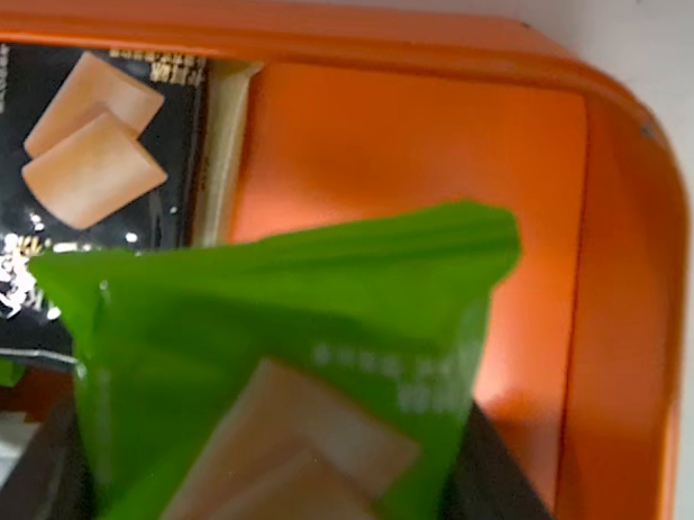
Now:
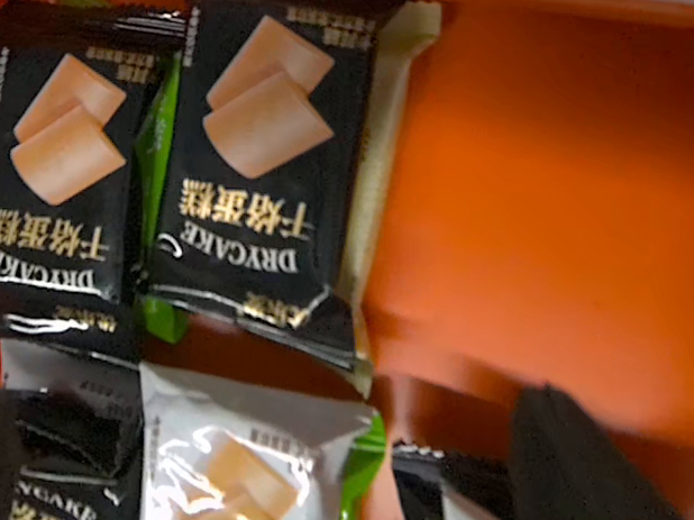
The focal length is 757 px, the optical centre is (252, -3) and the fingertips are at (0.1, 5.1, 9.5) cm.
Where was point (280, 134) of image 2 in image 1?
[109, 180]
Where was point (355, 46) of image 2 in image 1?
[186, 82]
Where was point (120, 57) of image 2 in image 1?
out of view
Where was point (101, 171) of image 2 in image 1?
out of view
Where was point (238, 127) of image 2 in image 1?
[62, 176]
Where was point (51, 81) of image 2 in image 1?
out of view
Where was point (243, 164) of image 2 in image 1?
[70, 215]
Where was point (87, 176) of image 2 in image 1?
out of view
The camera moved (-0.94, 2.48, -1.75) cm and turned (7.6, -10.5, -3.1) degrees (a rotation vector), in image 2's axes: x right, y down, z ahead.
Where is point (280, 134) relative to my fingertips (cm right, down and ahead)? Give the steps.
In image 1: (109, 180)
Lens distortion: small
Without the rotation = (109, 180) rotated by (-7.6, 10.5, 3.1) degrees = (234, 281)
Parallax in y = 281 - 134 = 147 px
Pixels from centre = 281 - (-3) = 284 px
Depth = (focal length * move down - pixels from centre * move ahead) / parallax = (757 * 2.48 - 284 * (-1.75)) / 147 = (1877.36 - (-497)) / 147 = 2374.36 / 147 = 16.2 cm
Right of the camera: about 0.6 cm
Down from the camera: about 2.7 cm
Offset = (right, down, depth) - fingertips = (0.6, 2.7, 16.2) - (0.1, 5.1, 9.5) = (0.5, -2.4, 6.7) cm
Would closing now pinch that exact spot? no
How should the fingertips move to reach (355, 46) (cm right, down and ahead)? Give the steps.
In image 1: (186, 82)
Lens distortion: small
Without the rotation = (186, 82) rotated by (-7.6, 10.5, 3.1) degrees = (318, 186)
Parallax in y = 186 - 46 = 140 px
Pixels from centre = 186 - (-3) = 189 px
Depth = (focal length * move down - pixels from centre * move ahead) / parallax = (757 * 2.48 - 189 * (-1.75)) / 140 = (1877.36 - (-330.75)) / 140 = 2208.11 / 140 = 15.8 cm
Right of the camera = (x - centre x) * depth / focal length = (355 - 252) * 15.8 / 757 = 2.1 cm
Down from the camera = (y - centre y) * depth / focal length = (46 - (-3)) * 15.8 / 757 = 1.0 cm
Offset = (right, down, depth) - fingertips = (2.1, 1.0, 15.8) - (0.1, 5.1, 9.5) = (2.0, -4.1, 6.3) cm
Would closing now pinch that exact spot? no
